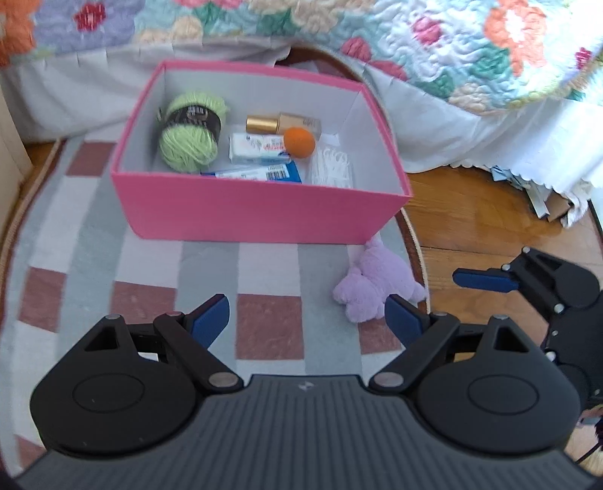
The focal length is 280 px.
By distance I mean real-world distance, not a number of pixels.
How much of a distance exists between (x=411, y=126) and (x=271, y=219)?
27.8 centimetres

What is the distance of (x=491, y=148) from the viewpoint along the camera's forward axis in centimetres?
48.5

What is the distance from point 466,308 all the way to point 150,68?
23.08 inches

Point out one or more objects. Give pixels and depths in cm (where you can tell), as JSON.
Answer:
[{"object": "wooden floor", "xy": [471, 211], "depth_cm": 48.4}, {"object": "green yarn ball", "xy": [190, 132], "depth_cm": 27.8}, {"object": "blue packet", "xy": [260, 175]}, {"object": "open pink box", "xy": [256, 211], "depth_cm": 25.5}, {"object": "purple plush toy", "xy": [377, 283], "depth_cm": 29.0}, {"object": "orange ball", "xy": [299, 141], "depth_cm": 34.6}]

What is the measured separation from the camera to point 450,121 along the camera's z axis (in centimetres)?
36.5

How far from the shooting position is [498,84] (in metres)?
0.284

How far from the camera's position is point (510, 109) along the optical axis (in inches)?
12.72

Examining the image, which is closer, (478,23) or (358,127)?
(478,23)

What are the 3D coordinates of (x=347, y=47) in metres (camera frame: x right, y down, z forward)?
(0.061, -0.257, 0.327)

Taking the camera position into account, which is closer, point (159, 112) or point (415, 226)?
point (159, 112)

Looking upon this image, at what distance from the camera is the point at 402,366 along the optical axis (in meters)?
0.062

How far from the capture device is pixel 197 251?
0.284 metres

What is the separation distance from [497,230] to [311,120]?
0.435 metres

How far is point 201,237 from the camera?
28.4 cm

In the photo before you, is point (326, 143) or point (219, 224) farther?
point (326, 143)

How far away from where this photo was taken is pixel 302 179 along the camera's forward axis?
36.4 cm

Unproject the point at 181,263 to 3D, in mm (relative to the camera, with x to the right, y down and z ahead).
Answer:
(-128, 32, 273)

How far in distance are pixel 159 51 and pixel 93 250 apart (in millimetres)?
285
